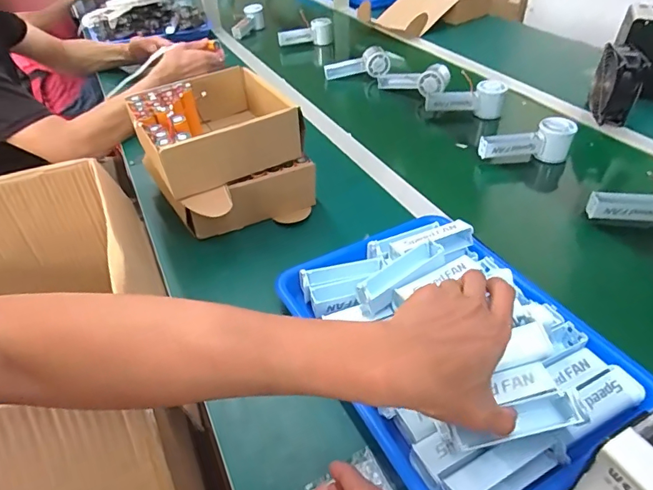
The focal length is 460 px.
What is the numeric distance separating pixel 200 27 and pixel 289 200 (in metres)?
0.925

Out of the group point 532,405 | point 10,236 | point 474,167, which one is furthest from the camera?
point 474,167

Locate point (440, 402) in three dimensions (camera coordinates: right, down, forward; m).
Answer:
(0.076, 0.105, 0.309)

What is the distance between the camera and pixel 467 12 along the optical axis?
4.434ft

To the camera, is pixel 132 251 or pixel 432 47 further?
pixel 432 47

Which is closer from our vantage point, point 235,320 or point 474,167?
point 235,320

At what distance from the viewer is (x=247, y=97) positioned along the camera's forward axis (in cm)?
73.3

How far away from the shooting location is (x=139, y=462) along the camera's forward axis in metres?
0.372

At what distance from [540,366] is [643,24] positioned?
0.795 metres

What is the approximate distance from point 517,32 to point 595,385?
1.272 meters

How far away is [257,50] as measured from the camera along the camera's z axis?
146.5 cm

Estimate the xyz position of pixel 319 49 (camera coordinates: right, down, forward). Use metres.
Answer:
(-0.019, -0.550, 1.300)

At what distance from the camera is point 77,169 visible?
24.10 inches

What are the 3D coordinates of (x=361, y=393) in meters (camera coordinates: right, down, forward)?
(0.022, 0.095, 0.296)

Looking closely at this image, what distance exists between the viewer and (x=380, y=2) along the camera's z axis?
4.903ft

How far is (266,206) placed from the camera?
25.84 inches

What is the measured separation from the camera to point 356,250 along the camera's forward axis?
0.573m

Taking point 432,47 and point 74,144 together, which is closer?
point 74,144

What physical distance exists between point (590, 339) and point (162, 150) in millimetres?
498

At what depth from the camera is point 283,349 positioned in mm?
289

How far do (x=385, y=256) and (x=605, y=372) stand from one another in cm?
25.0

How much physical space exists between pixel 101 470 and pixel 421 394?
0.256 metres

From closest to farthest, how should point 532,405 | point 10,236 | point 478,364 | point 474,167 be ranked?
point 478,364, point 532,405, point 10,236, point 474,167
